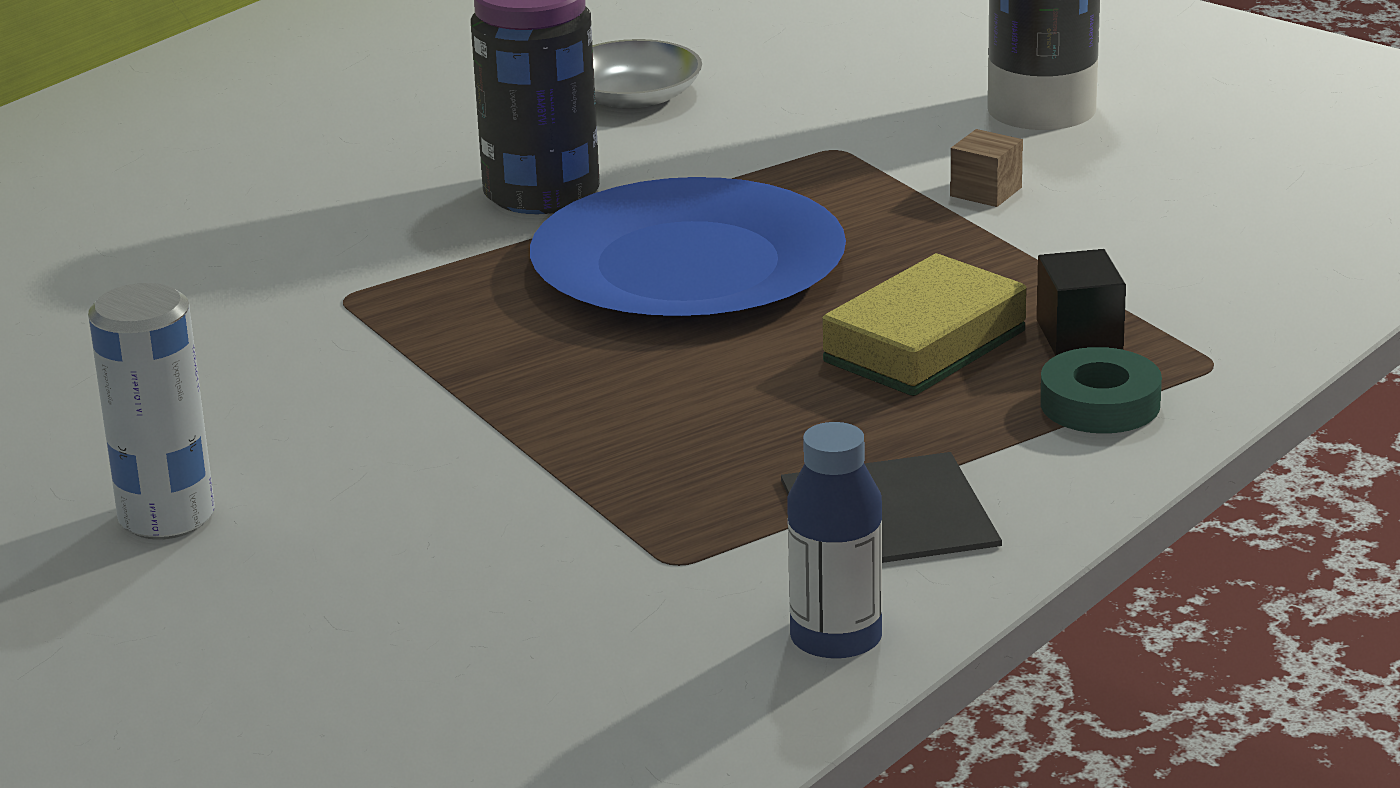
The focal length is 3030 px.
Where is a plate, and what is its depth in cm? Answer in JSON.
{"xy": [687, 246], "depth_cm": 193.7}
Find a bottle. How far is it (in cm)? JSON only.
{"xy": [835, 546], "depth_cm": 149.5}
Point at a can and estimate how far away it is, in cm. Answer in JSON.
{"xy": [152, 410], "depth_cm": 160.7}
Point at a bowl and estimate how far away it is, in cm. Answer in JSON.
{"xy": [642, 72], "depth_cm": 219.2}
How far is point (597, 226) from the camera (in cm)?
195.4
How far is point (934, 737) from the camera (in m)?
2.581
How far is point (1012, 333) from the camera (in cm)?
181.8
